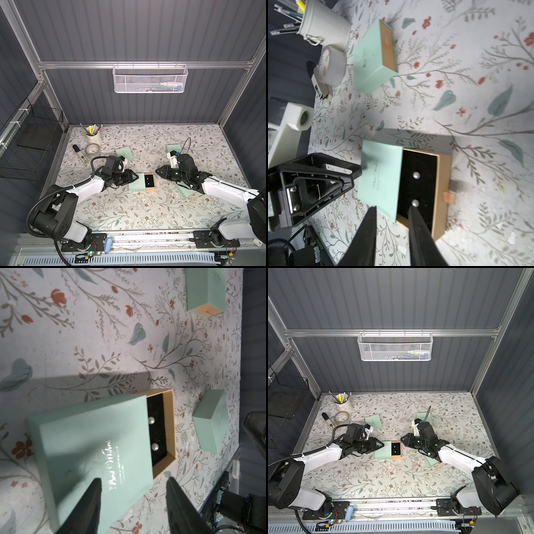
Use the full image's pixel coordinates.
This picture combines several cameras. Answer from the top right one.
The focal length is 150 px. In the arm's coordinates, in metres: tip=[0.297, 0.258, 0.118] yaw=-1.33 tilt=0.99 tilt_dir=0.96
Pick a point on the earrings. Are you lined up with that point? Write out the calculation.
Earrings: at (415, 175)
Where the gripper would land if it went straight down: (454, 196)
Error right in the image ≈ -0.045 m
Error up in the image ≈ 0.018 m
Image right, in the arm's axes = (cos(yaw), sin(yaw)) = (cos(-1.33), sin(-1.33)) = (0.238, -0.971)
Image up, in the arm's axes = (-sin(yaw), cos(yaw)) = (0.971, 0.238)
Move = error right × image right + error up × image up = -0.045 × (0.238, -0.971) + 0.018 × (0.971, 0.238) = (0.007, 0.048) m
Goal = tip + move = (0.297, 0.258) + (0.007, 0.048) = (0.304, 0.306) m
Distance to move = √(0.007² + 0.048²) = 0.049 m
Lined up (within 0.02 m)? 0.049 ≥ 0.02, so no
